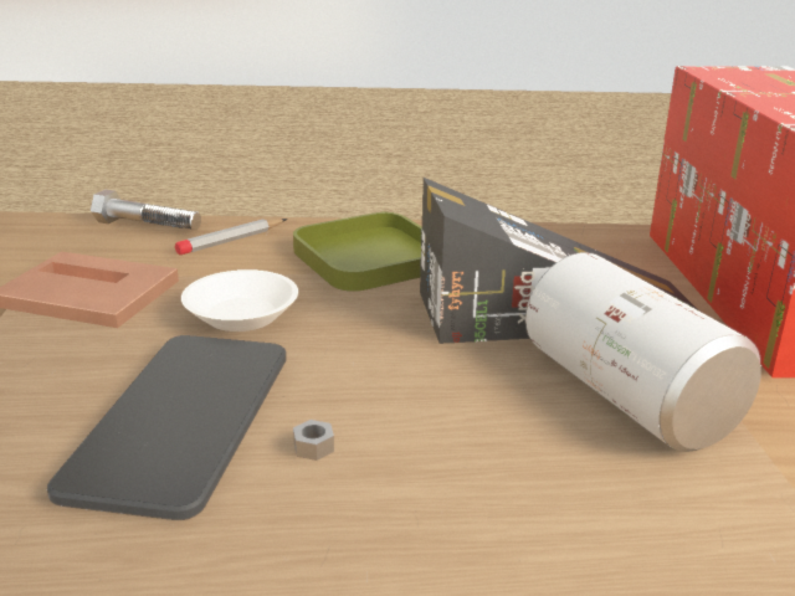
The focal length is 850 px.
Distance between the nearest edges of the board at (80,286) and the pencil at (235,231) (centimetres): 4
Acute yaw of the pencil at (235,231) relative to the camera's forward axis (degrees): 48
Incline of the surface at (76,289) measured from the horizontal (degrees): 0
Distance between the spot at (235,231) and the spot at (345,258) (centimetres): 10
